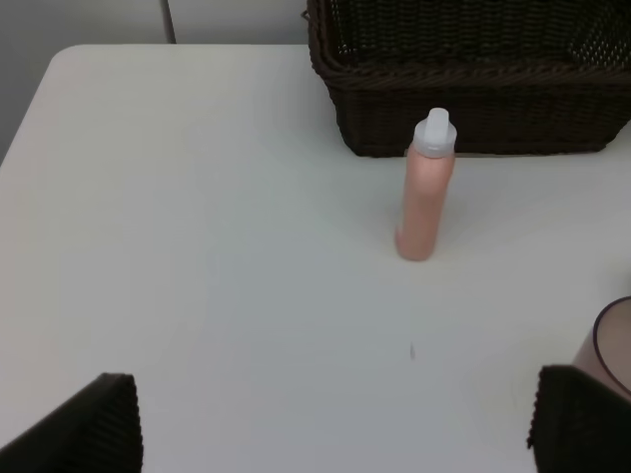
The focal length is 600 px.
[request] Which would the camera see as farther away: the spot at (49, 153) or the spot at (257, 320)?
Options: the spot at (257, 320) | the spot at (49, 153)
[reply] the spot at (49, 153)
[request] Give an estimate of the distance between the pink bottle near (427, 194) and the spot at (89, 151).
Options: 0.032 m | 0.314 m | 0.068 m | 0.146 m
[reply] 0.314 m
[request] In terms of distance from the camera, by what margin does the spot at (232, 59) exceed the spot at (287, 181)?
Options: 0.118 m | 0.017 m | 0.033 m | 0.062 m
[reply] 0.118 m
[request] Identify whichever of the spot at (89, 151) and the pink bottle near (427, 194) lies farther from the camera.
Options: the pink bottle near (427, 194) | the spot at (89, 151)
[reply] the spot at (89, 151)
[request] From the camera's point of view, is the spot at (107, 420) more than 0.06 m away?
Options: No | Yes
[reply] Yes
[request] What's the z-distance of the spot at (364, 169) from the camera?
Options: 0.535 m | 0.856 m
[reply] 0.535 m
